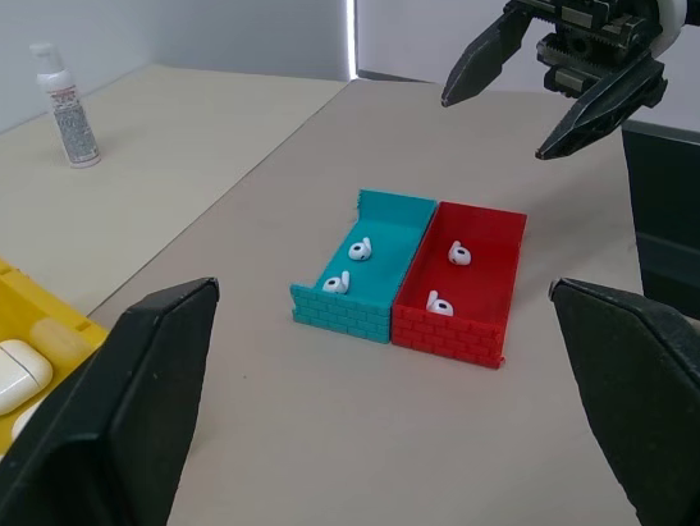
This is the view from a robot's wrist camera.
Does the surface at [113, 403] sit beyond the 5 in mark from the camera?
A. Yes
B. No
B
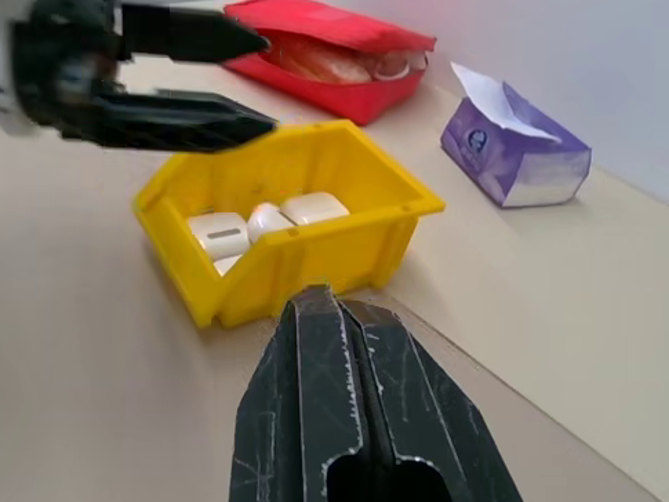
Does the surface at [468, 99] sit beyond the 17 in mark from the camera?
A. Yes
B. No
A
